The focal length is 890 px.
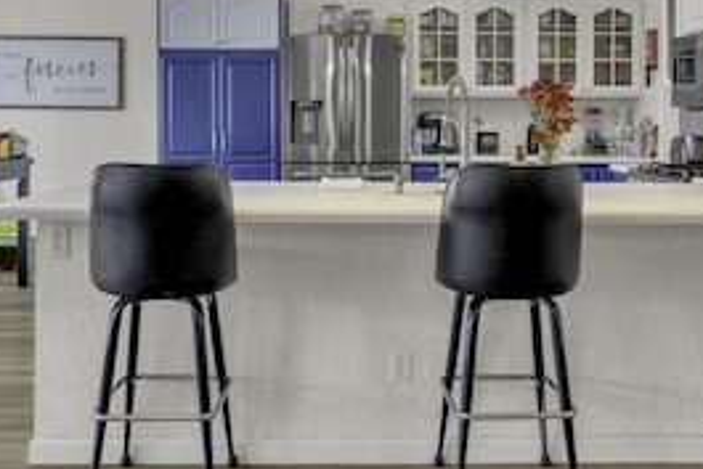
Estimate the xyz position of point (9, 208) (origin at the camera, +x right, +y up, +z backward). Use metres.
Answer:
(-1.03, 0.09, -2.69)

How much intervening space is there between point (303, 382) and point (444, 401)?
482 millimetres

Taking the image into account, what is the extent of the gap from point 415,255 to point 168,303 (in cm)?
82

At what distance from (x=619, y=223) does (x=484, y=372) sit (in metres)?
0.69

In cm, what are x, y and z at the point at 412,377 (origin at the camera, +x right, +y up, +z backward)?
(20, -46, -299)

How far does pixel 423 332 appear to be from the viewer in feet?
9.76

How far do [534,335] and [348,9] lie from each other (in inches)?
149

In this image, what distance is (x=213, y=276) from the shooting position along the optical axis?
98.9 inches

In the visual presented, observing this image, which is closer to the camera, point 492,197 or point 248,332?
point 492,197

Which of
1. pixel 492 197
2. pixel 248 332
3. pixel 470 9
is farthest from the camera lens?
pixel 470 9

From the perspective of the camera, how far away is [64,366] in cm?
297

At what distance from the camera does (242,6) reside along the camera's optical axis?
5.90 meters

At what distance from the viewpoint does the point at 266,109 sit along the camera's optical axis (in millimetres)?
5926

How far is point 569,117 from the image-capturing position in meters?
2.91

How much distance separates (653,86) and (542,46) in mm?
790

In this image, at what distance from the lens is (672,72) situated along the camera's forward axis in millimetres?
5070

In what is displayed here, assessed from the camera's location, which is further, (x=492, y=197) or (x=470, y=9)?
(x=470, y=9)

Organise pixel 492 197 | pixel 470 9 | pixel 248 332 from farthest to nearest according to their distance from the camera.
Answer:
pixel 470 9, pixel 248 332, pixel 492 197

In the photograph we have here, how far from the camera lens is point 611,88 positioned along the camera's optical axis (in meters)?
6.04

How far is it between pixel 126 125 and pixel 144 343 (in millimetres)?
3899

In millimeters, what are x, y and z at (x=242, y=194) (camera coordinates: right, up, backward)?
(-377, 147, -3095)

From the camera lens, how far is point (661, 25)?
5.43 meters
